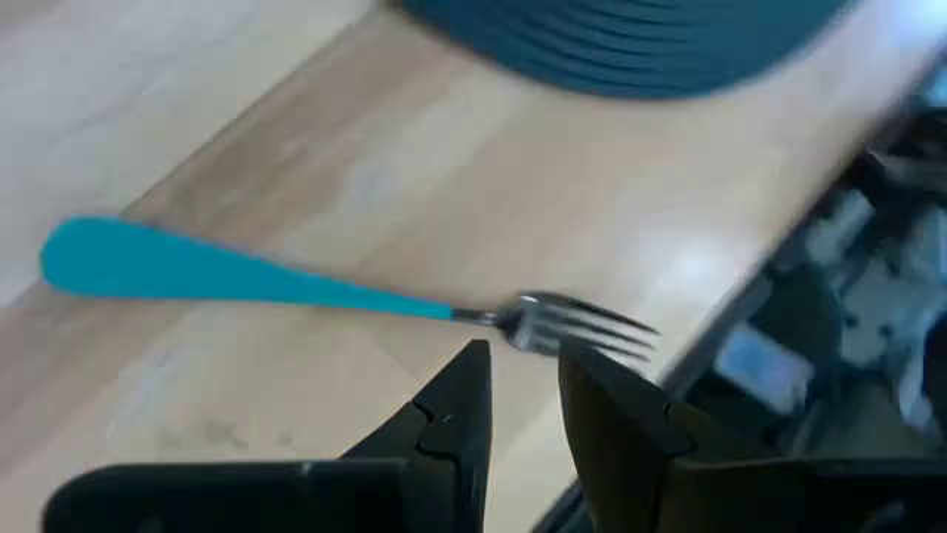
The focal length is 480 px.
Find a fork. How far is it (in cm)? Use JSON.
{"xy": [110, 258], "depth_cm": 11.2}
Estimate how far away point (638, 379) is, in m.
0.082
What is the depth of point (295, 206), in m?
0.128
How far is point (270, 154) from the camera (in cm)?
12.2
